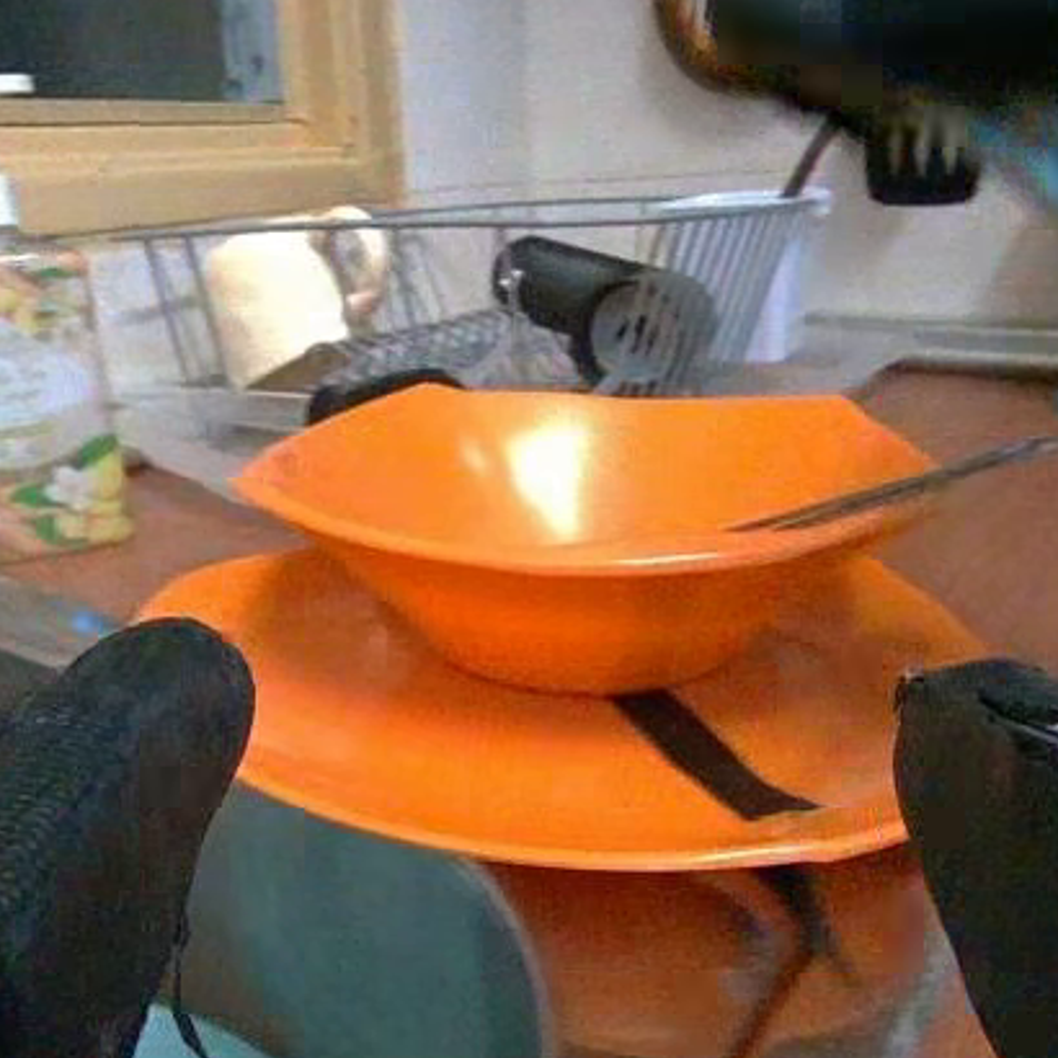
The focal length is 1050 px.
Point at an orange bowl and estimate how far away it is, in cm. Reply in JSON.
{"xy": [535, 525], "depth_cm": 36.0}
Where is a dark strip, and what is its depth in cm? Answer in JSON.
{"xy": [667, 723], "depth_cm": 26.3}
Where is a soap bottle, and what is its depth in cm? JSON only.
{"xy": [24, 460], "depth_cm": 41.3}
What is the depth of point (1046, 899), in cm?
7.5
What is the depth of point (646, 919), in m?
0.208
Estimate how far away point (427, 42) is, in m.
0.739
